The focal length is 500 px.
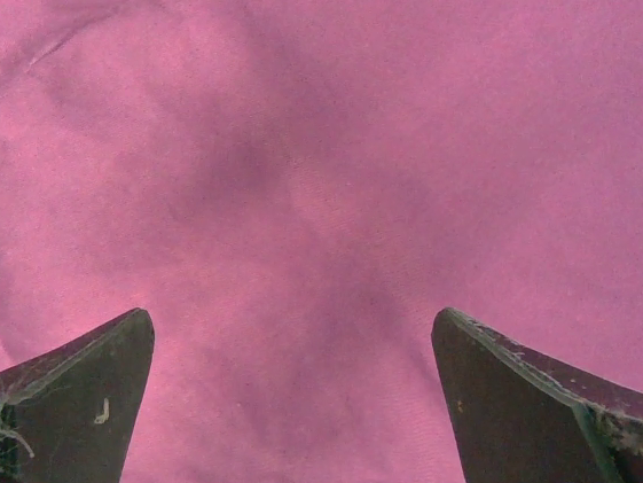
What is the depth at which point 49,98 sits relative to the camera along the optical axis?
22.4cm

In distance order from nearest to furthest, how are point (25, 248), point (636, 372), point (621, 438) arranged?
1. point (621, 438)
2. point (25, 248)
3. point (636, 372)

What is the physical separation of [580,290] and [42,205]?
296 millimetres

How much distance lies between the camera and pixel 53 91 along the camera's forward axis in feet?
0.734

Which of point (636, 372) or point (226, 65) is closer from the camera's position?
point (226, 65)

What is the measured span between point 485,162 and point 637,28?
0.120 meters

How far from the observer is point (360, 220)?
0.263 meters

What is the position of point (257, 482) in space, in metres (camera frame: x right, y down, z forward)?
(-0.035, 0.130, 0.261)

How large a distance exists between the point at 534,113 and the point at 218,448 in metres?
0.250

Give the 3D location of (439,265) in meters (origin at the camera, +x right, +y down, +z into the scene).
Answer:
(0.064, 0.013, 0.275)

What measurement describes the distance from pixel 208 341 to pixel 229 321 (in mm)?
15

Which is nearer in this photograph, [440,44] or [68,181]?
[68,181]

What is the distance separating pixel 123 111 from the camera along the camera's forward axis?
232 millimetres

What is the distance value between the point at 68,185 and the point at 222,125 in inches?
3.10

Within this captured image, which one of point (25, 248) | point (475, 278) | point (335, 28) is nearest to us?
point (25, 248)

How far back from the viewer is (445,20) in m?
0.266

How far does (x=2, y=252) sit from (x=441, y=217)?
0.221 metres

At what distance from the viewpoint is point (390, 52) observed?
0.853 feet

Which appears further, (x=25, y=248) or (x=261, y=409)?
(x=261, y=409)

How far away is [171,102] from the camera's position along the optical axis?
0.236 meters

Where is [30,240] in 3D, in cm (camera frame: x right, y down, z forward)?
(-13.8, -0.1, 22.6)

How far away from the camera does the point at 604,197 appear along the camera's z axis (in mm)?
296

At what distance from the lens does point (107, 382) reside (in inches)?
4.32
